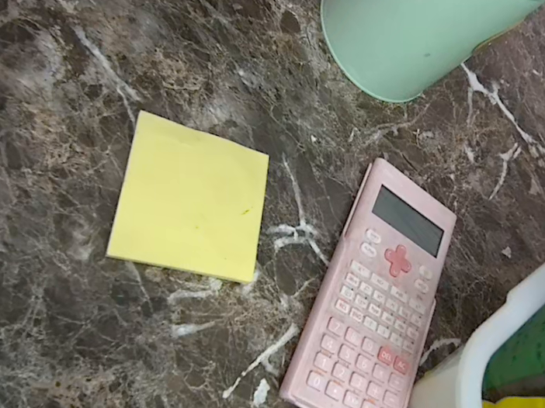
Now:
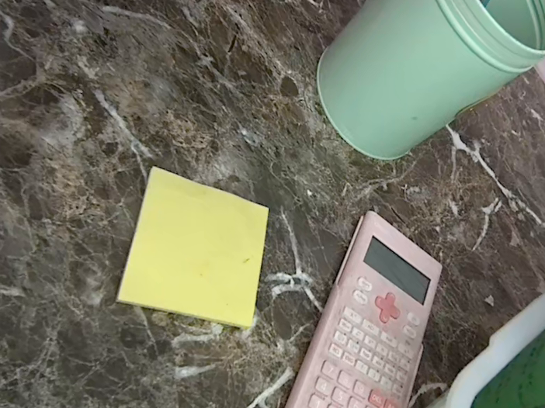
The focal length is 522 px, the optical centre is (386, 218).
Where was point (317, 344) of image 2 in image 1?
[323, 299]
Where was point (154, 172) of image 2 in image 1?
[143, 117]
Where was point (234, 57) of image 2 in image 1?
out of view
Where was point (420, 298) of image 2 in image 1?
[433, 250]
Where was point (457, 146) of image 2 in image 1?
[474, 88]
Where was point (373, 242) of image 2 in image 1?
[383, 191]
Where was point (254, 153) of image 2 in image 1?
[252, 95]
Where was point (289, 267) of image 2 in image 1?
[293, 219]
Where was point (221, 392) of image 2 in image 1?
[222, 350]
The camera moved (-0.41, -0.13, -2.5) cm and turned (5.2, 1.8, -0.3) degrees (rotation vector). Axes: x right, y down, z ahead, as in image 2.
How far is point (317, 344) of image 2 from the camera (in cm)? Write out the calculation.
Same point in image 1: (323, 299)
Lens distortion: small, but non-square pixels can throw off triangulation
Depth by eye: about 33.1 cm
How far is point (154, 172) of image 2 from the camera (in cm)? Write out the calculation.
Same point in image 1: (143, 117)
Lens distortion: small, but non-square pixels can throw off triangulation
Depth by eye: about 30.9 cm
